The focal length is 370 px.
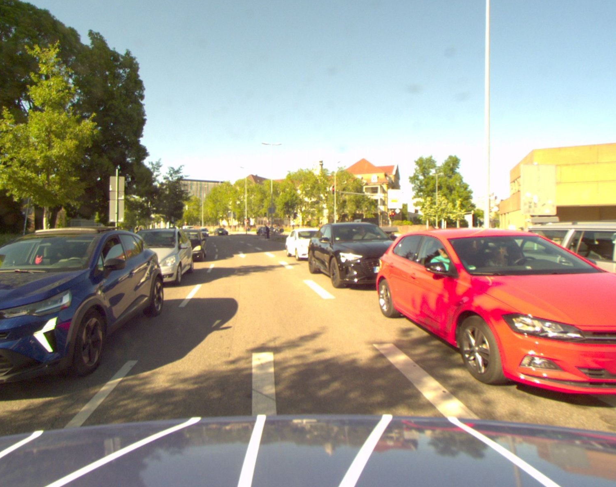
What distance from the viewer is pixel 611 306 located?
12.1 ft

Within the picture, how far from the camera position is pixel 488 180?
14902 millimetres

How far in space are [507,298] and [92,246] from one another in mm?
4834

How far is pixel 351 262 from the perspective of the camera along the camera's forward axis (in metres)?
8.73

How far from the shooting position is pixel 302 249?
1636 centimetres

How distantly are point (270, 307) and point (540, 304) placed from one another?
498cm

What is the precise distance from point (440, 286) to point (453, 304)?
243 mm

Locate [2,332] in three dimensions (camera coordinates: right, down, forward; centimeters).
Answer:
(-265, 77, 293)

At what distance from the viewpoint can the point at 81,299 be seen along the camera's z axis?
385 cm

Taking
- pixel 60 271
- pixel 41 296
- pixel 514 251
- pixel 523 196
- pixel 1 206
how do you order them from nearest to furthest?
pixel 41 296 → pixel 514 251 → pixel 60 271 → pixel 523 196 → pixel 1 206

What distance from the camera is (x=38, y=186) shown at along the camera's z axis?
875 centimetres

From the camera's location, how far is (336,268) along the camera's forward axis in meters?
8.98

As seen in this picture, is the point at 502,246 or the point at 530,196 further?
the point at 530,196

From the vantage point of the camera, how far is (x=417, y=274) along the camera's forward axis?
5.25m

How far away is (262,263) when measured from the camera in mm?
16507

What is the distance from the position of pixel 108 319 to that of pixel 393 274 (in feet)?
13.3

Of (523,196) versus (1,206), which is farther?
(1,206)

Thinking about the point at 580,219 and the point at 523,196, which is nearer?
the point at 523,196

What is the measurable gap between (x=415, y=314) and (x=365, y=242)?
5.36 meters

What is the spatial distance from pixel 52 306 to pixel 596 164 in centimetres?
3772

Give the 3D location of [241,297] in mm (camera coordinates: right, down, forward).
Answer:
(-1672, 1290, 8829)

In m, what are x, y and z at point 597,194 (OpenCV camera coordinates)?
(21.78, -3.85, 31.59)

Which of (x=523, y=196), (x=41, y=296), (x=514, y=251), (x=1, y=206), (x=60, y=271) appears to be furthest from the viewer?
(x=1, y=206)
